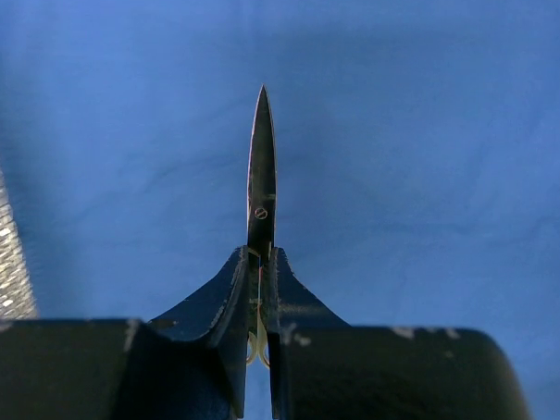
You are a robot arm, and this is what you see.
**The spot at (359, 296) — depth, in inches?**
The spot at (359, 296) sits about 10.2 in away.

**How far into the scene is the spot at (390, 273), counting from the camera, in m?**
About 0.255 m from the camera.

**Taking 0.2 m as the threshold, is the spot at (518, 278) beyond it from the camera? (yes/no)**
Yes

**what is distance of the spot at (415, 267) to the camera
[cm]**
25.5 cm or so.

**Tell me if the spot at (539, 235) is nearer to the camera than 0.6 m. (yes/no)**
Yes

